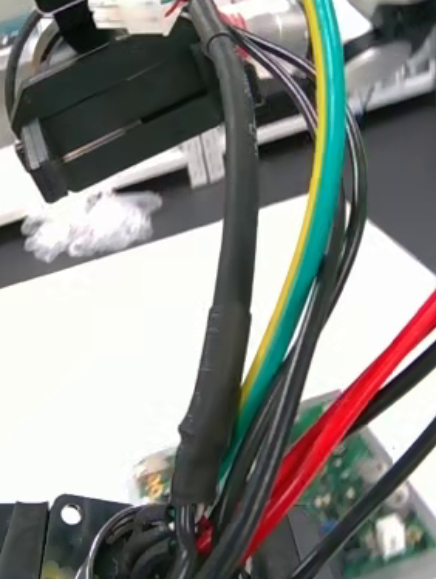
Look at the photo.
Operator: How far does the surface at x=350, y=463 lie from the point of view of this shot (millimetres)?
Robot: 473 mm
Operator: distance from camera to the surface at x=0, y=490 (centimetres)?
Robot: 68.9 cm
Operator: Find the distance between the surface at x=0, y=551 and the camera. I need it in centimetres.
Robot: 9.6 cm
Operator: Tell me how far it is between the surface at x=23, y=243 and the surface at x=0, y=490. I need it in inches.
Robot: 83.1 in
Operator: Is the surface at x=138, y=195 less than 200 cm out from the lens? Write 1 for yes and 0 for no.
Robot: 0
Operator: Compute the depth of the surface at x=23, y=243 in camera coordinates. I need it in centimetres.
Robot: 265.7 cm
